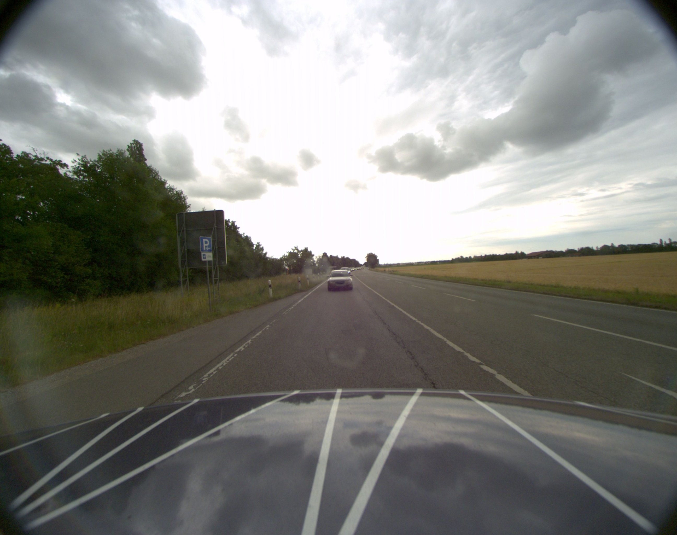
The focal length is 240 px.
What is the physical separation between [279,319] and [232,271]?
70.0 feet

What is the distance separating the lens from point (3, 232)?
968 cm

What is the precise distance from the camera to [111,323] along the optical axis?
7471 millimetres

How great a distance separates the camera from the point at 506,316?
7526 mm

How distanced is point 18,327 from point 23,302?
550 centimetres

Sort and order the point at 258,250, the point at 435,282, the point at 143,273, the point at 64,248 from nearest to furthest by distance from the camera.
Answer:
the point at 64,248
the point at 143,273
the point at 435,282
the point at 258,250

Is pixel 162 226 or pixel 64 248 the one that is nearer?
pixel 64 248

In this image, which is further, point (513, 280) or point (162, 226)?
point (513, 280)

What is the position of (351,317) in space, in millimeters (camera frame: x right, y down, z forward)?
(386, 1608, 8124)

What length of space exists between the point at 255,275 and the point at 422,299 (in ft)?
96.2

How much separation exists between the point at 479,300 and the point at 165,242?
20.1 meters

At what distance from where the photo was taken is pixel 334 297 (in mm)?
13638

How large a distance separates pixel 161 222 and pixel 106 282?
474 cm

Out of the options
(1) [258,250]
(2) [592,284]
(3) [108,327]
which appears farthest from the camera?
(1) [258,250]

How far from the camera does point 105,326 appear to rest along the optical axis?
7.34 meters

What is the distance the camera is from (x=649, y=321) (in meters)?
6.38

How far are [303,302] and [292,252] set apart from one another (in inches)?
2648

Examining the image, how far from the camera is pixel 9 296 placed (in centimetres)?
953

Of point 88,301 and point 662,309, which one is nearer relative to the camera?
point 662,309

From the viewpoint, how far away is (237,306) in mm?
11058

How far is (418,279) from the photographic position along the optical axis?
27.3m

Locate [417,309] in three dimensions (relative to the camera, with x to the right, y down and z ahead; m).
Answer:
(2.96, 1.50, 9.07)

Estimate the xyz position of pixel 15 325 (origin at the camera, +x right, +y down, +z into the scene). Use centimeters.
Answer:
(-928, 159, 680)
